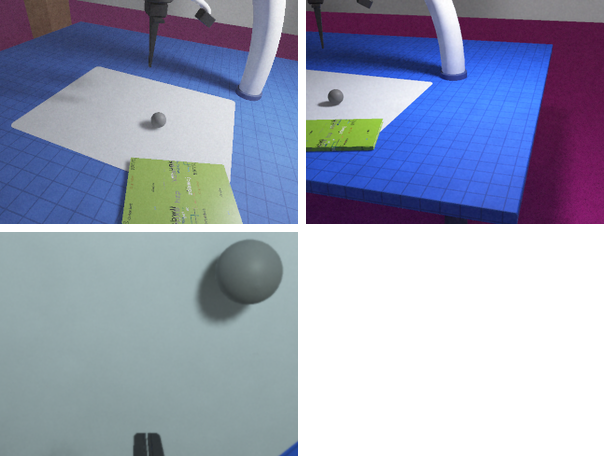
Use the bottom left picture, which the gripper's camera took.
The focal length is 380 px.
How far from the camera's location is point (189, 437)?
0.373 metres

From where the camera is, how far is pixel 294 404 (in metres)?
0.354

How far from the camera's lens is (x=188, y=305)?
0.291 m

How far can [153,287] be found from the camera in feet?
0.920

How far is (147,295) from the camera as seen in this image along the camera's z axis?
11.19 inches

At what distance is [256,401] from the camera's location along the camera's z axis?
0.350m
